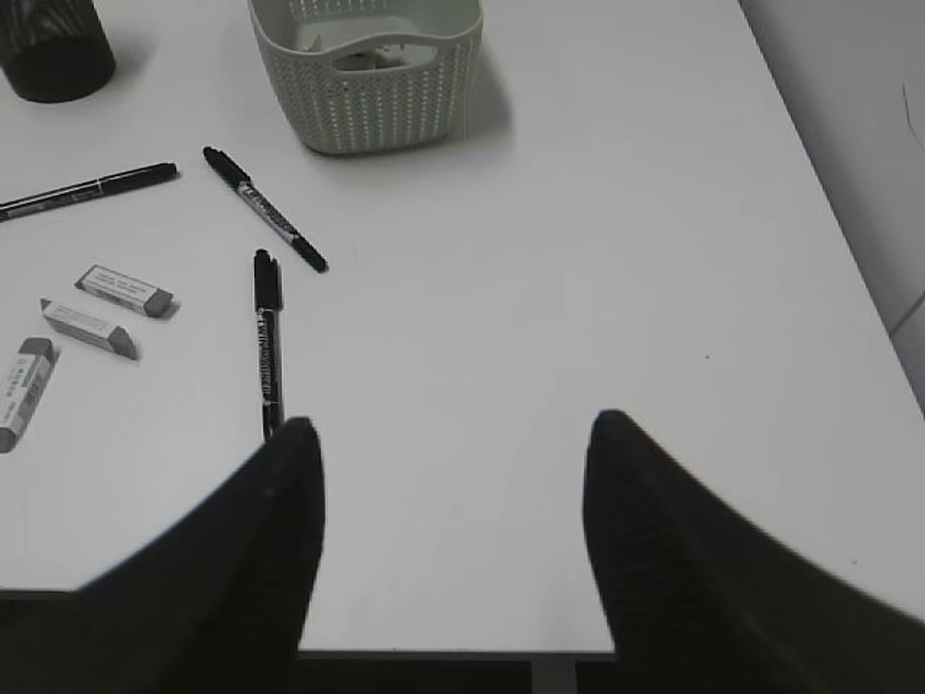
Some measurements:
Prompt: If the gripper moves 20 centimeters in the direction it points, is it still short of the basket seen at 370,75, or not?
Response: Yep

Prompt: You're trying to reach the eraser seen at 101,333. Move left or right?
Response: Left

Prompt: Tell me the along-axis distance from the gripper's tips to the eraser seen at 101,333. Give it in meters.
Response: 0.263 meters

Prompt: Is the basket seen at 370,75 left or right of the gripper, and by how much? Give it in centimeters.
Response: Left by 4.8 centimeters

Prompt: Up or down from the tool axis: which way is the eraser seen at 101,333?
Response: Down

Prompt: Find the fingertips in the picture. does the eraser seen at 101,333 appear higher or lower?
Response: Higher

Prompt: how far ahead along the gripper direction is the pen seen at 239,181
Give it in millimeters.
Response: 385 millimeters

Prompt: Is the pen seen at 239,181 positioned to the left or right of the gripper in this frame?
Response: Left

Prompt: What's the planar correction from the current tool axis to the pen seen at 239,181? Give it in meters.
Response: Left by 0.142 meters / down by 0.042 meters

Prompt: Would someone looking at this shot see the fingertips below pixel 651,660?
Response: Nope

